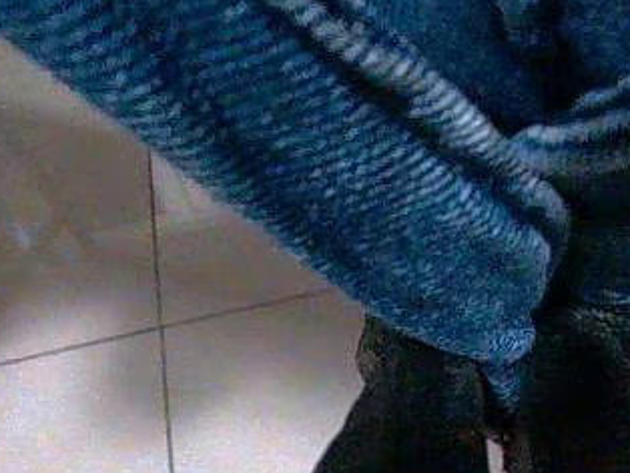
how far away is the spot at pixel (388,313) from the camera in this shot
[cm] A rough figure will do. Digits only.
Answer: 7
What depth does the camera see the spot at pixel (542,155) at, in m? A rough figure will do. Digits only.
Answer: 0.06
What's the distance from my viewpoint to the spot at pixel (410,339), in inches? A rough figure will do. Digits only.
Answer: 3
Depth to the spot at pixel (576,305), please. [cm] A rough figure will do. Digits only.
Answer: 8
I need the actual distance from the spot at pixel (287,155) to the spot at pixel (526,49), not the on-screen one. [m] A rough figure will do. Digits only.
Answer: 0.02
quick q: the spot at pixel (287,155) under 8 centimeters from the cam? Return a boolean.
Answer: true
